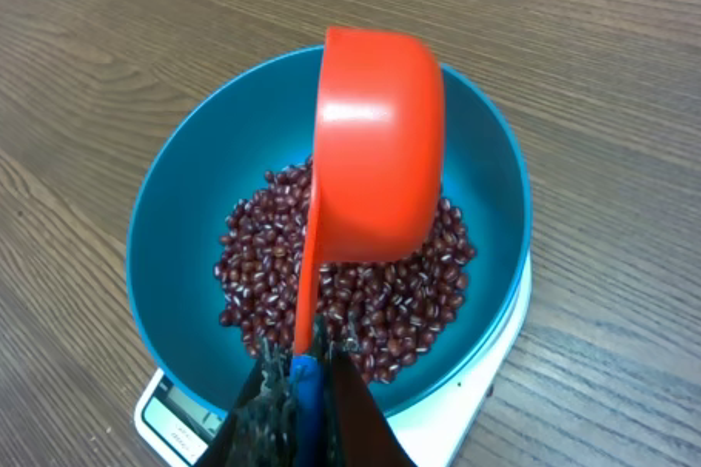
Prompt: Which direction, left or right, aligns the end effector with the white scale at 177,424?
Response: Going by the photo, left.

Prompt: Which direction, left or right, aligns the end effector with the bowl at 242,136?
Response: Going by the photo, left.

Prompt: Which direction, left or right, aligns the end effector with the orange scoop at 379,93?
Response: Going by the photo, right.

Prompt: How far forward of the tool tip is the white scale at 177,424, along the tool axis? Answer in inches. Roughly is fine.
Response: The white scale at 177,424 is 5 in ahead.

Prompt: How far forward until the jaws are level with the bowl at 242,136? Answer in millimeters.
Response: I'd say 180 mm.

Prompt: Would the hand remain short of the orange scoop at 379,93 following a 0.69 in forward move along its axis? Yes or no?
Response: Yes.

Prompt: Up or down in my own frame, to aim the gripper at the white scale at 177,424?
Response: You'd move down.

